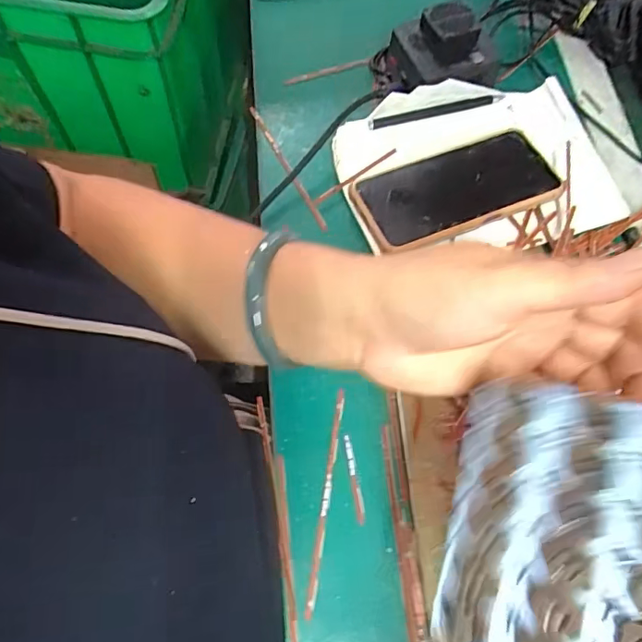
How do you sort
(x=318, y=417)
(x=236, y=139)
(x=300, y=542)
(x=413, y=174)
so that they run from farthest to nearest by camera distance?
(x=236, y=139), (x=413, y=174), (x=318, y=417), (x=300, y=542)

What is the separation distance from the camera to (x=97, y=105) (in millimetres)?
716

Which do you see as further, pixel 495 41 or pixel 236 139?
pixel 236 139

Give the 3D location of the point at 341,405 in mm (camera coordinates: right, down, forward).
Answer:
(14, 60, 359)

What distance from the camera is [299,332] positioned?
24.7cm

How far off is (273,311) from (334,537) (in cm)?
16.4

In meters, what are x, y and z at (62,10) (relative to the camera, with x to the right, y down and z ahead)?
(-0.284, -0.338, 0.593)

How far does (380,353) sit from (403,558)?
15.8 cm

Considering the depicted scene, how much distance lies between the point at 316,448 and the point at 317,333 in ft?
0.43

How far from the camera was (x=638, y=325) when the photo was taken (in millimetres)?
212

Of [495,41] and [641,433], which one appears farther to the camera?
[495,41]

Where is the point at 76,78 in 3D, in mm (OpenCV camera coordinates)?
(-311, -305, 680)

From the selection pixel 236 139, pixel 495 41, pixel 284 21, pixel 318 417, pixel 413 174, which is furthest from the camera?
pixel 236 139

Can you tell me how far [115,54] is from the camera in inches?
25.10

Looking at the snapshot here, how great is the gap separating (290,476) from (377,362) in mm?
138

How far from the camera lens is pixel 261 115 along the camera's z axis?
19.14 inches

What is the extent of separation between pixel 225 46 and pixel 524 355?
784 millimetres

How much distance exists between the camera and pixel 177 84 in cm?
92.7

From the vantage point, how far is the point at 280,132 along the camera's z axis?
0.47 metres

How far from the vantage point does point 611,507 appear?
0.18 metres

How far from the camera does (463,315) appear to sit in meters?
0.20

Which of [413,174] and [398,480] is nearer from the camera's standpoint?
[398,480]

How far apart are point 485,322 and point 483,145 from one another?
29.4 centimetres
